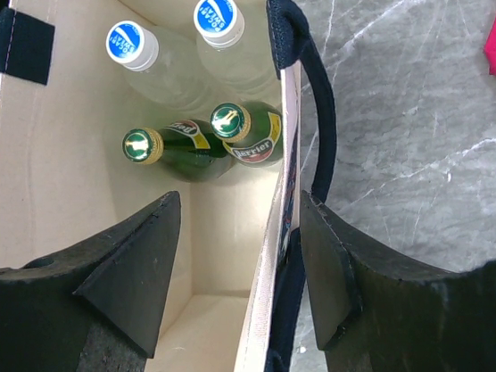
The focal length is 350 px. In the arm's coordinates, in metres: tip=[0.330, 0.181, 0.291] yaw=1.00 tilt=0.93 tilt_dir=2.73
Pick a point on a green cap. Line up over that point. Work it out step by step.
Green cap: at (137, 141)
Where the gripper would land: (298, 181)
Error right in the image ≈ -0.101 m
Error up in the image ≈ 0.035 m
Image right, in the arm's axes = (cos(yaw), sin(yaw)) = (cos(1.00), sin(1.00)) = (0.540, 0.841)
Image up, in the arm's axes = (-sin(yaw), cos(yaw)) = (-0.841, 0.540)
Move = error right × image right + error up × image up = -0.101 × (0.540, 0.841) + 0.035 × (-0.841, 0.540) = (-0.084, -0.066) m
Goal = tip + move = (0.330, 0.181) + (-0.084, -0.066) = (0.246, 0.115) m
Distance to move = √((-0.084)² + (-0.066)²) = 0.107 m
Already lined up (within 0.02 m)? 0.107 ≥ 0.02, so no
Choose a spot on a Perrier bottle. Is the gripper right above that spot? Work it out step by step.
Perrier bottle: at (186, 147)
Where the gripper would land: (298, 181)
Error right in the image ≈ -0.086 m
Error up in the image ≈ 0.034 m
Image right, in the arm's axes = (cos(yaw), sin(yaw)) = (cos(1.00), sin(1.00)) = (0.540, 0.841)
Image up, in the arm's axes = (-sin(yaw), cos(yaw)) = (-0.841, 0.540)
Move = error right × image right + error up × image up = -0.086 × (0.540, 0.841) + 0.034 × (-0.841, 0.540) = (-0.075, -0.054) m
Goal = tip + move = (0.330, 0.181) + (-0.075, -0.054) = (0.255, 0.127) m
Distance to move = √((-0.075)² + (-0.054)²) = 0.092 m
Lined up (within 0.02 m)? 0.092 ≥ 0.02, so no
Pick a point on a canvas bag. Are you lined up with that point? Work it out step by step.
Canvas bag: at (66, 110)
Where the gripper would land: (298, 181)
Error right in the image ≈ -0.143 m
Error up in the image ≈ 0.056 m
Image right, in the arm's axes = (cos(yaw), sin(yaw)) = (cos(1.00), sin(1.00)) = (0.540, 0.841)
Image up, in the arm's axes = (-sin(yaw), cos(yaw)) = (-0.841, 0.540)
Move = error right × image right + error up × image up = -0.143 × (0.540, 0.841) + 0.056 × (-0.841, 0.540) = (-0.124, -0.090) m
Goal = tip + move = (0.330, 0.181) + (-0.124, -0.090) = (0.206, 0.091) m
Distance to move = √((-0.124)² + (-0.090)²) = 0.153 m
Lined up (within 0.02 m)? 0.153 ≥ 0.02, so no
